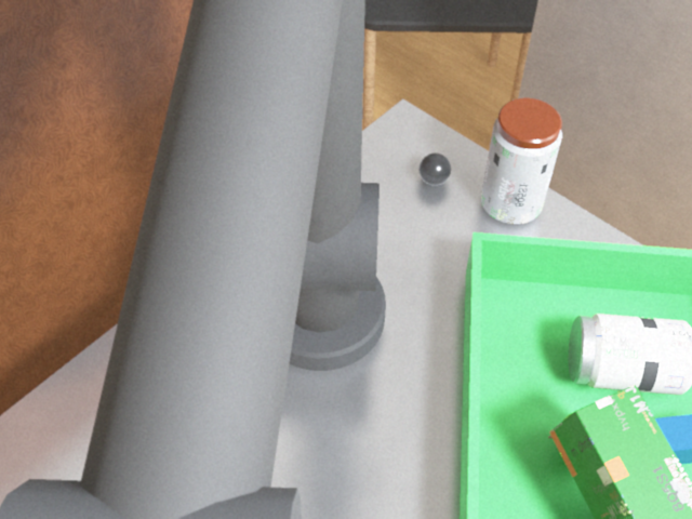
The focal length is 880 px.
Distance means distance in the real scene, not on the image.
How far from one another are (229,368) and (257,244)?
2.41 inches

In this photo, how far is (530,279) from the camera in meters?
1.031

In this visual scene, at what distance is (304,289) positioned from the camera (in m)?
0.897

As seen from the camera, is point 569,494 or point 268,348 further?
point 569,494

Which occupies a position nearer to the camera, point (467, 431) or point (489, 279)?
point (467, 431)

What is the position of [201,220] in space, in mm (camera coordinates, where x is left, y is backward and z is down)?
(67, -413, -18)

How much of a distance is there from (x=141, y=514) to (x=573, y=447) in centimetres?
53.9

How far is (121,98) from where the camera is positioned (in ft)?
3.415

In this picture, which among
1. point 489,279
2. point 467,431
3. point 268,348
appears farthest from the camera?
point 489,279

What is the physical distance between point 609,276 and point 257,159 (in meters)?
0.680

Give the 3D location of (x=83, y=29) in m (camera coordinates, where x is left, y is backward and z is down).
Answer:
(0.277, -0.942, -0.243)

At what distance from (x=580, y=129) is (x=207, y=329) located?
1.262m

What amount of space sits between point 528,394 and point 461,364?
0.080m

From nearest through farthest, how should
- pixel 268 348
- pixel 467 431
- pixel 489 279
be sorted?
pixel 268 348
pixel 467 431
pixel 489 279

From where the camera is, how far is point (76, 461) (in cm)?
90.5

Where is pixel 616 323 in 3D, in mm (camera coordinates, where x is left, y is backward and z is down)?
(-282, -908, 67)

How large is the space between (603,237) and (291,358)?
42.1 centimetres

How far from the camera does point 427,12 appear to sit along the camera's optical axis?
6.787 feet

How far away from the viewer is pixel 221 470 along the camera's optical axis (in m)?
0.373

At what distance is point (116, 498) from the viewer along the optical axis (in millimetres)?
365

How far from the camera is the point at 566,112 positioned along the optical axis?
5.027 feet

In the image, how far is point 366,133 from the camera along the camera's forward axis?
1188mm
